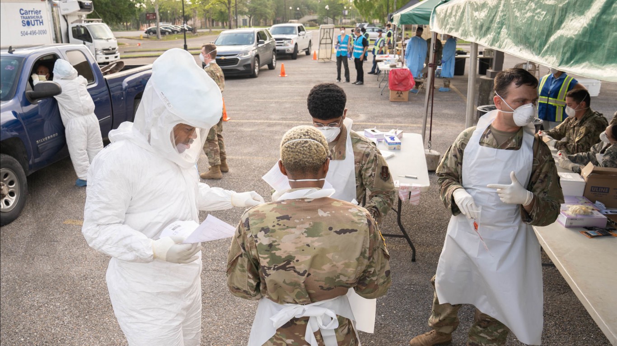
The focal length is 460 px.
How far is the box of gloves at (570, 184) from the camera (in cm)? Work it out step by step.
Endpoints: (560, 184), (585, 184)
Actual size ≈ 23.6 cm
Size in pixels = 585 - 560 = 25 px
Depth = focal length * actual size / size in pixels = 460 * 23.6 / 25 = 434.2 cm
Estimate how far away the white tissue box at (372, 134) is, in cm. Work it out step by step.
Endpoints: (363, 130), (384, 137)
Actual size ≈ 28.1 cm
Size in pixels = sqrt((384 - 363)^2 + (137 - 130)^2) = 22 px
Depth = focal length * actual size / size in pixels = 460 * 28.1 / 22 = 587.5 cm
